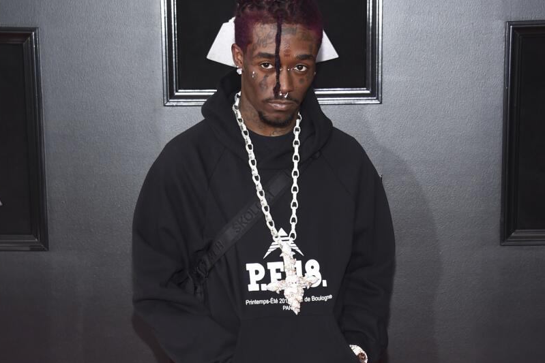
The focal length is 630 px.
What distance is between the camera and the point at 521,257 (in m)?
2.48

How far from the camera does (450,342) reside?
2495mm

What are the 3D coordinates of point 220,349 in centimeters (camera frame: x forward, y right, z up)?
(140, -11, -37)

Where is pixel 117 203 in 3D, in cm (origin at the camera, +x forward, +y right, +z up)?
(242, -59, -8)

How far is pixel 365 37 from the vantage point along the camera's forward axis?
2.36 meters

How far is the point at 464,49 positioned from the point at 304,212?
1.22 metres

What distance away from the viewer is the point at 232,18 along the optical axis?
7.57 feet

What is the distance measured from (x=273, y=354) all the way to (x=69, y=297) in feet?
4.29

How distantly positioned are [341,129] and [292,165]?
904 mm

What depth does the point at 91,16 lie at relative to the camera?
2.34 metres

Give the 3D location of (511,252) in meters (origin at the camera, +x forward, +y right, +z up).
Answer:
(2.47, 0.94, -0.28)

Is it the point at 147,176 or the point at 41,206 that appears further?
the point at 41,206

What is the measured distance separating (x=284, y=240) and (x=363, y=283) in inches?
10.7

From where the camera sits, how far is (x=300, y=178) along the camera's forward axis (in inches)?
60.6

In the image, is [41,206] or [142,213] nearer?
[142,213]

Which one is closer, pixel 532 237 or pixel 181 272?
pixel 181 272

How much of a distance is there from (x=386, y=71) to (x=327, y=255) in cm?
110

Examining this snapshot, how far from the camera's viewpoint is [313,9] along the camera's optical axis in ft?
4.75

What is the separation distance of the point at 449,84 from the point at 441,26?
22cm

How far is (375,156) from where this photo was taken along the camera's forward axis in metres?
2.41

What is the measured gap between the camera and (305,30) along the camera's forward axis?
4.68ft
